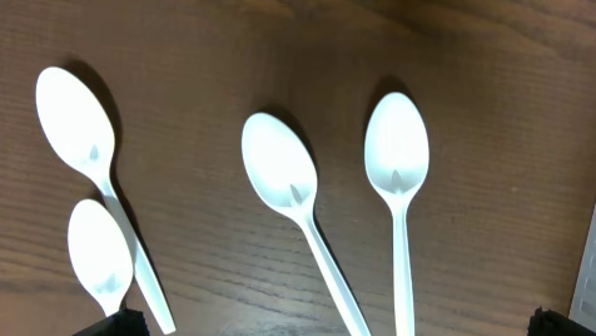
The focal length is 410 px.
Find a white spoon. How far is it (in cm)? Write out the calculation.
Location: (98, 245)
Edge pixels: (72, 266), (126, 246)
Size in the image = √((126 − 72)² + (266 − 246)²) = 58 px
True size ≈ 3.5 cm
Depth = focal length × true size ÷ size in the image = 410 × 3.5 ÷ 58 = 24.7 cm
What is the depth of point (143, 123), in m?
0.244
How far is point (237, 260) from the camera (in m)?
0.248
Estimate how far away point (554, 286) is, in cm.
25.0
